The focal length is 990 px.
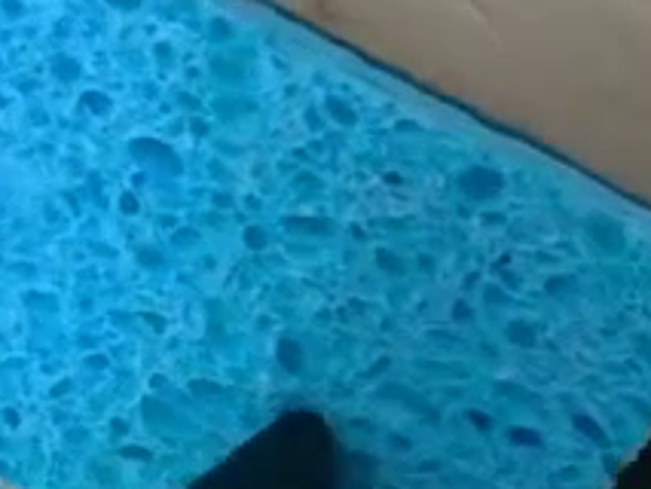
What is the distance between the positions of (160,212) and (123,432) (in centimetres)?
2.4

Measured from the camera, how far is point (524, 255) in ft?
0.283

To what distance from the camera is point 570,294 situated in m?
0.086

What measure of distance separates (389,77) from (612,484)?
0.044 metres

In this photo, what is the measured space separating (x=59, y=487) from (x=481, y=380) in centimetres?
4.9

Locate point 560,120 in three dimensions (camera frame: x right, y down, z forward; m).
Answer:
(0.023, -0.012, 0.095)

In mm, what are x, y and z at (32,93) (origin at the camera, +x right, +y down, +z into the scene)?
(-28, -15, 98)

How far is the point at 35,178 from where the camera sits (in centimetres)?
10.0

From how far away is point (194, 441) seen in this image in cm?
10.3

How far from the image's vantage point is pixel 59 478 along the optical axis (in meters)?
0.108

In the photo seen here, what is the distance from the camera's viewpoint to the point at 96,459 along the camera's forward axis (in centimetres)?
10.6

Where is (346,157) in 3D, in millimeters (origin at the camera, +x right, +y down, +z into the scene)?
(2, -8, 91)

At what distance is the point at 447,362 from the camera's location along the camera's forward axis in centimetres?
9.1

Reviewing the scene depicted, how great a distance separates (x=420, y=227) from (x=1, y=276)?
4.5cm

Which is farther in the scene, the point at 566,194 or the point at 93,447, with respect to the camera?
the point at 93,447

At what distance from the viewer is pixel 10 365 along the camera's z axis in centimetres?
10.6

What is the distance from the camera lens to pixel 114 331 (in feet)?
0.334

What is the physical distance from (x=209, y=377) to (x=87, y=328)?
0.045 ft
